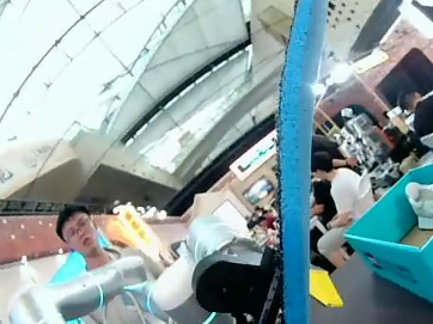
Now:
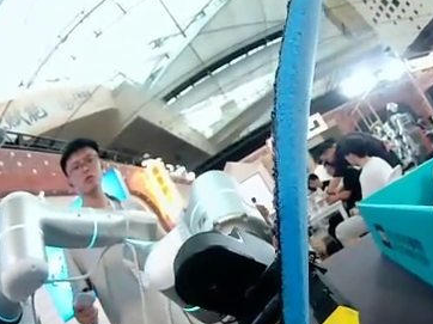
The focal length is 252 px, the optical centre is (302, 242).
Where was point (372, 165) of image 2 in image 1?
[341, 178]
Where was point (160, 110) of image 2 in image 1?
[121, 153]
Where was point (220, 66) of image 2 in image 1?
[171, 99]
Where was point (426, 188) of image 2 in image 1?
[401, 207]
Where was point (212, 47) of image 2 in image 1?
[160, 81]
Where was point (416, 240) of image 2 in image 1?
[405, 268]
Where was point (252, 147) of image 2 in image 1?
[217, 175]
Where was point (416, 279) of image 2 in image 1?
[408, 292]
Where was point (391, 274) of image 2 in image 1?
[383, 289]
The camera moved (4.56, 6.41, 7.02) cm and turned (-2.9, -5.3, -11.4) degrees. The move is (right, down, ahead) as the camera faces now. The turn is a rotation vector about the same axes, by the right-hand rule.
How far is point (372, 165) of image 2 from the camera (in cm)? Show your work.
In image 1: (341, 178)
Lens distortion: too large to triangulate
Estimated depth ≈ 210.9 cm
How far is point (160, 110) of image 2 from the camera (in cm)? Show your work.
In image 1: (121, 153)
Lens distortion: too large to triangulate
Estimated depth ≈ 467.8 cm
